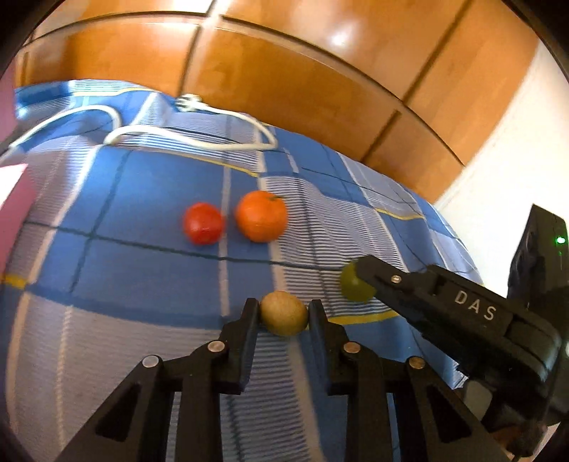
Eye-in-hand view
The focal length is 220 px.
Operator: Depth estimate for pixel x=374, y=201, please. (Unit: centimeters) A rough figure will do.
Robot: 31cm
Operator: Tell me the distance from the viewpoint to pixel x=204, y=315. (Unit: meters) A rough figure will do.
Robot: 0.11m
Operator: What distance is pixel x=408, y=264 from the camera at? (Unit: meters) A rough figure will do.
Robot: 0.24m
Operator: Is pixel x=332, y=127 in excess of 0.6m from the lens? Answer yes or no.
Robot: no
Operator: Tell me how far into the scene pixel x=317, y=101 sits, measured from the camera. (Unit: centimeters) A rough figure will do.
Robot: 31cm
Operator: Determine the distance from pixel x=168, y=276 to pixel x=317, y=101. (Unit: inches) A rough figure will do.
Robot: 14in
